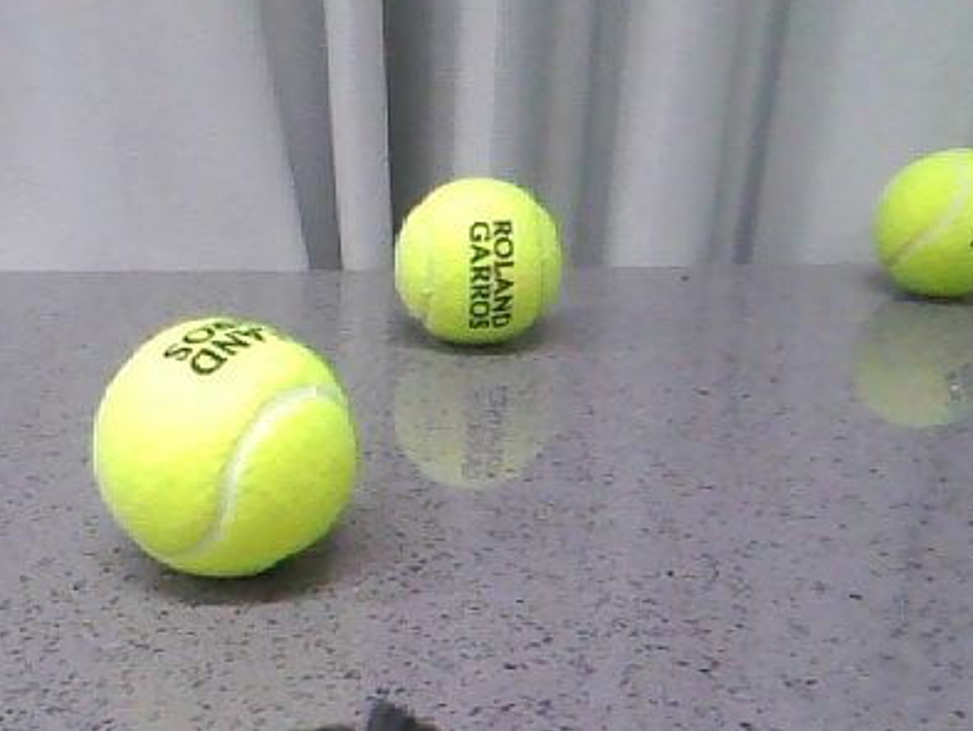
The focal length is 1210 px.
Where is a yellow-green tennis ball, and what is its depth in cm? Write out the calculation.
Position in the image: (480, 260)
Opposite edges: (396, 260), (561, 260)
Apparent span = 561 - 396 = 165 px
Physical span ≈ 6.8 cm
Depth = focal length × physical span / apparent span = 1210 × 6.8 / 165 = 49.9 cm
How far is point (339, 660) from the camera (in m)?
0.290
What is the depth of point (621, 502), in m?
0.371
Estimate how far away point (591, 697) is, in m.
0.274
